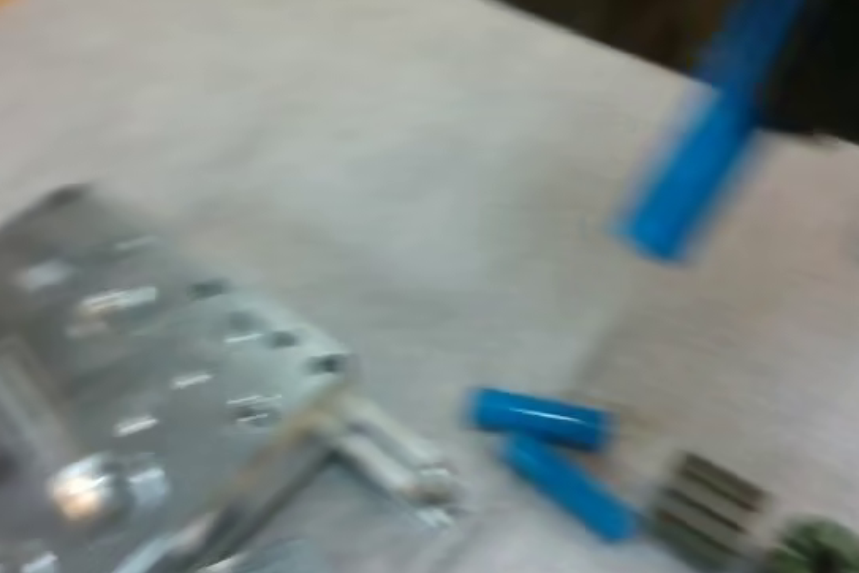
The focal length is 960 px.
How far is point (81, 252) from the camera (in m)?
0.447
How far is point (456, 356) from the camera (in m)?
0.484
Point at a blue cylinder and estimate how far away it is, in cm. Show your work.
Pixel: (579, 494)
Edge pixels: (508, 442), (632, 534)
Apparent size = √((632 - 508)² + (534 - 442)²) = 154 px
Real size ≈ 6.8 cm
Depth = focal length · real size / apparent size = 960 · 6.8 / 154 = 42.4 cm
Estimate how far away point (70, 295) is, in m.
0.432
